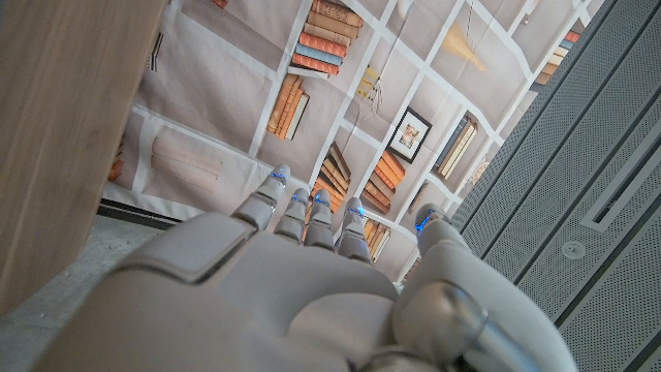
Between pixel column 180, row 217 and pixel column 290, row 335, what's closest to the camera?
A. pixel column 290, row 335
B. pixel column 180, row 217
A

From where this photo was taken, how far away is pixel column 383, row 251?
A. 97 mm
B. 750 mm
C. 192 mm
D. 380 mm
B

What's the camera's distance to pixel column 113, row 105?
A. 380 mm
B. 191 mm
C. 754 mm
A

How do pixel column 231, row 36 and pixel column 301, row 167 compare, which is closer to the camera?
A. pixel column 231, row 36
B. pixel column 301, row 167
A

What's the range from the camera to pixel column 477, row 159?
A. 699 mm
B. 215 mm
C. 387 mm
A

